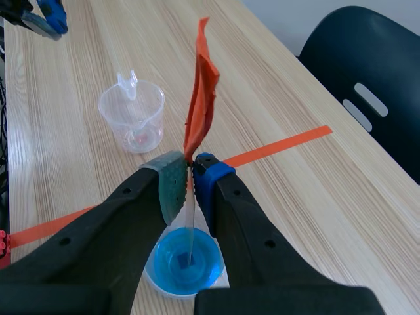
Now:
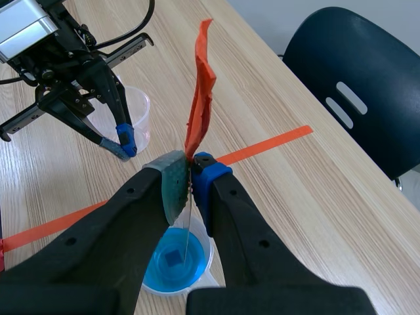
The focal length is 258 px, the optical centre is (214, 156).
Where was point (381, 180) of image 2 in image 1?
[407, 184]
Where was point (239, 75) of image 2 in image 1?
[255, 74]
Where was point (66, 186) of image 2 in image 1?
[76, 182]
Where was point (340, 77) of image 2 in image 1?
[358, 78]
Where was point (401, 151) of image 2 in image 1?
out of view
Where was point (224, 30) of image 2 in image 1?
[239, 29]
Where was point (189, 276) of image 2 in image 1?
[204, 279]
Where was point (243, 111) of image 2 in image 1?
[259, 109]
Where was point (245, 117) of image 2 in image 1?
[261, 116]
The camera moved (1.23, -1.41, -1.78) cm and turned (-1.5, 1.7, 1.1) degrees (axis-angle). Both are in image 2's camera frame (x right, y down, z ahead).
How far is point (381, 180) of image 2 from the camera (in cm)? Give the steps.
In image 1: (407, 184)
Lens distortion: small
Corrected for the turn = (407, 184) rotated by (1.5, -1.7, -1.1) degrees = (395, 173)
Shift in x = 395 - 381 = 14 px
Pixels from centre = 395 - 214 = 181 px
Depth = (focal length * move right - pixels from centre * move ahead) / shift = (258 * 1.23 - 181 * (-1.78)) / 14 = (317.34 - (-322.18)) / 14 = 639.52 / 14 = 45.7 cm
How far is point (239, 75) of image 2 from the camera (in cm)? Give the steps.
In image 1: (255, 74)
Lens distortion: small
Corrected for the turn = (255, 74) rotated by (1.5, -1.7, -1.1) degrees = (246, 66)
Shift in y = 66 - 75 = -9 px, too small to triangulate
Depth by eye ~ 56.2 cm
